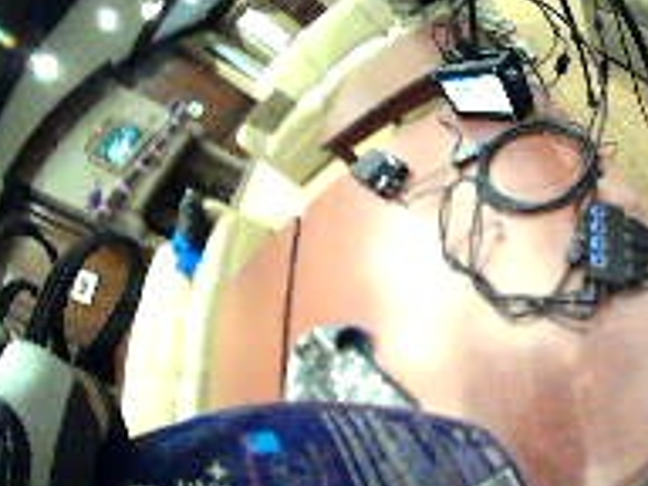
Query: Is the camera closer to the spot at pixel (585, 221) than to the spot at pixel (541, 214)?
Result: Yes
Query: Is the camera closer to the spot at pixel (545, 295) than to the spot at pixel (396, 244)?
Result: Yes
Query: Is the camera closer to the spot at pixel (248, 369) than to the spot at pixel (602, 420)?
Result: No
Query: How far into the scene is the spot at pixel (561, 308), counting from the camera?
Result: 0.18 m
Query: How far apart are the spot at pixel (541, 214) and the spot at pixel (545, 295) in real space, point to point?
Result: 0.10 m
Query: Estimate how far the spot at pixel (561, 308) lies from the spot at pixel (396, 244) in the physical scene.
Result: 0.24 m
